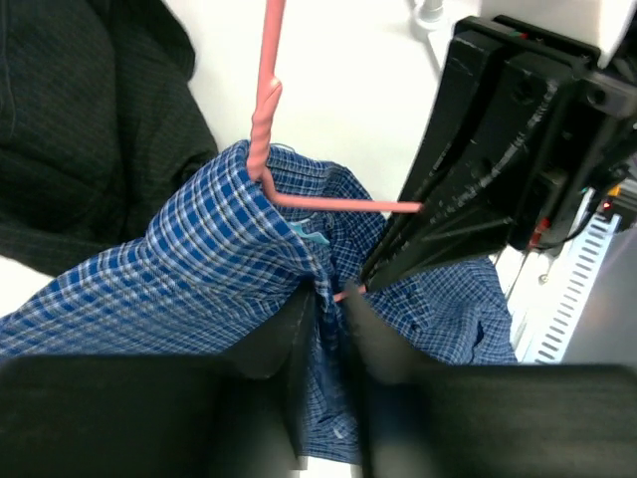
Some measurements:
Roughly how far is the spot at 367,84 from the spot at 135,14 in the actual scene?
~36.8 cm
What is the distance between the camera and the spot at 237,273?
~14.0 cm
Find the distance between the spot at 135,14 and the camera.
~58.5 cm
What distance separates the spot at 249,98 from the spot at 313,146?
~13.8 cm
